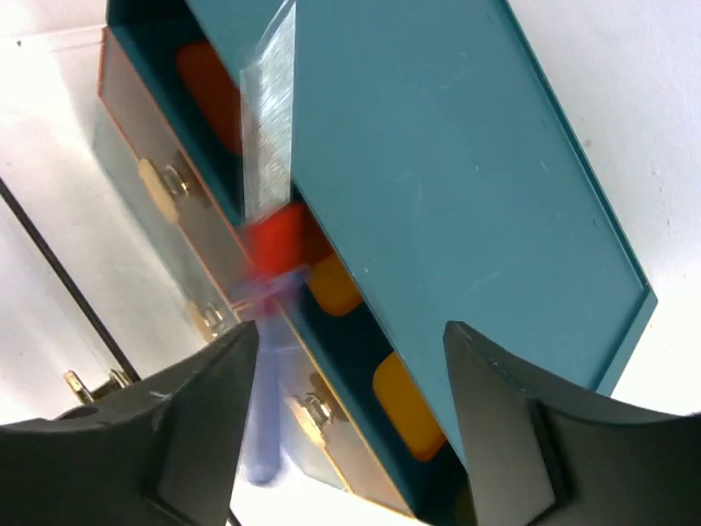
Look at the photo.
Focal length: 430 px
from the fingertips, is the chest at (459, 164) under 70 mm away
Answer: no
